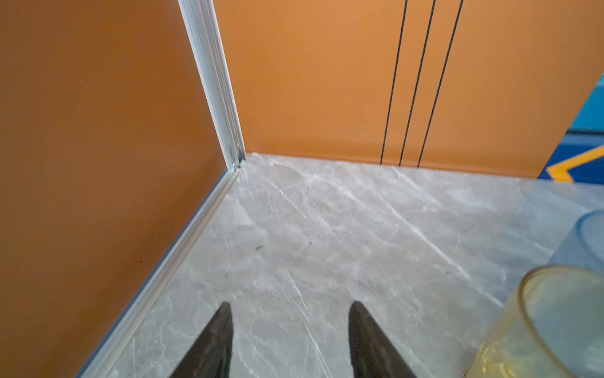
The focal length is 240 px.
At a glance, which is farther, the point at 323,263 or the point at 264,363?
the point at 323,263

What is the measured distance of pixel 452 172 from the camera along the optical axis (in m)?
0.475

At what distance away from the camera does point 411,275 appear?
1.099ft

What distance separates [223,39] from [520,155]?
58.5 centimetres

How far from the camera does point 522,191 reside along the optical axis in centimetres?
43.0

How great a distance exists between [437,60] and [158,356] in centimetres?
54.6

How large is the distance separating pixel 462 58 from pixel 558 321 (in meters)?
0.348

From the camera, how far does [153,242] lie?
40.0 centimetres

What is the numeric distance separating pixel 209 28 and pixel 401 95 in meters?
0.364

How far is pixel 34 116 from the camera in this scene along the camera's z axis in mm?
227

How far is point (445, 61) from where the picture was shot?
0.396 metres

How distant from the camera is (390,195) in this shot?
441 millimetres

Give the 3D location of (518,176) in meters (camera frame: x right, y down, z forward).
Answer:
(0.408, -0.024, 0.483)

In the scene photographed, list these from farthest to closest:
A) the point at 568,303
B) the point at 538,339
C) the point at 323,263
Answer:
the point at 323,263 → the point at 568,303 → the point at 538,339

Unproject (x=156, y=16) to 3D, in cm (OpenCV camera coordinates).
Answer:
(-21.8, -24.1, 34.6)

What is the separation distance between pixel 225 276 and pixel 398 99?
0.403 meters

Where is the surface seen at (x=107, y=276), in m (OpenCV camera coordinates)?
(-0.266, 0.111, 0.328)

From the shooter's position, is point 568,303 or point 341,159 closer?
point 568,303

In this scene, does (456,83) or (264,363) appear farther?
(456,83)

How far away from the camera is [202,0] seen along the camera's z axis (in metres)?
0.397

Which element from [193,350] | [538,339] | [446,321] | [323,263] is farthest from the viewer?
[323,263]

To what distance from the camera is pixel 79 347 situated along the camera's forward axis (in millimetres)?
304

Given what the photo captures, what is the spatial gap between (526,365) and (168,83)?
1.627ft
